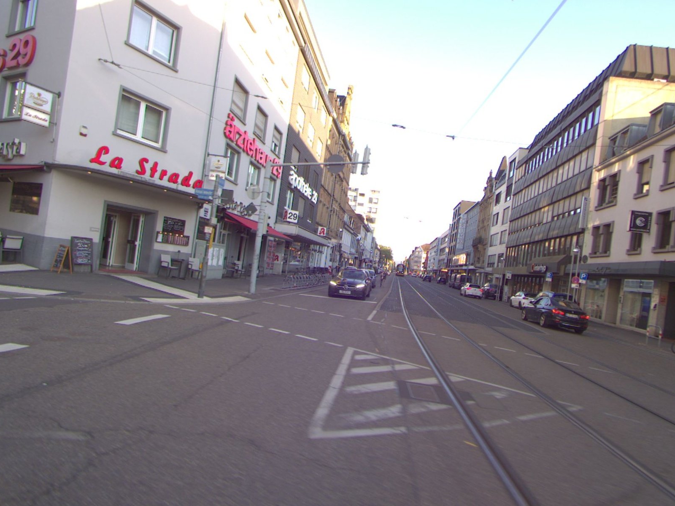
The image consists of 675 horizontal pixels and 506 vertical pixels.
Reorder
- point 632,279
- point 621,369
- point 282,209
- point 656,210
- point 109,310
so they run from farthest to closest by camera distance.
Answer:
point 282,209 → point 632,279 → point 656,210 → point 621,369 → point 109,310

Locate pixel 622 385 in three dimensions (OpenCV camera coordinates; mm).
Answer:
(5224, 2332, 7253)

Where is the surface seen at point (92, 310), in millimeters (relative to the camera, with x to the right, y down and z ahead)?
(-4632, 1047, 8183)

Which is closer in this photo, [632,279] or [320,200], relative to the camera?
[632,279]

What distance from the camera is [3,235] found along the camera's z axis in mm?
13575

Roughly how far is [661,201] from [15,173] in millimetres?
30176

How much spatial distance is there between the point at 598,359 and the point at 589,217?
25516 mm

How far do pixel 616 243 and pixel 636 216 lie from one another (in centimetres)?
415

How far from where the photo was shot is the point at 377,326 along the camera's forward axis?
10.6 metres

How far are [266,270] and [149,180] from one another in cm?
1324

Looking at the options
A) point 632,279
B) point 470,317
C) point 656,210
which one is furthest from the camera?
point 632,279

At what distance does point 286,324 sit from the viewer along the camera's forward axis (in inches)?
362

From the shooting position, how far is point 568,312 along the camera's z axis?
1709 cm

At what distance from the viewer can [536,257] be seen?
38.6 m

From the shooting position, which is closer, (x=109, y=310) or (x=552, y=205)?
(x=109, y=310)

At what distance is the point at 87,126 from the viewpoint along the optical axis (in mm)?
14307

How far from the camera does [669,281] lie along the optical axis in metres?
21.2

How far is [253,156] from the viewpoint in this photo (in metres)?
24.0

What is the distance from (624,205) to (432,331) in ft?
75.0

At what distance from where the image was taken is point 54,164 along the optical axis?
44.3 feet

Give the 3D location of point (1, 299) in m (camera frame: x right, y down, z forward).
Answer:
(-6.25, 0.84, 8.17)

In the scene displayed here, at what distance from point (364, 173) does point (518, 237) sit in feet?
129

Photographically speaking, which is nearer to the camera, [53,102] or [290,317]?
[290,317]
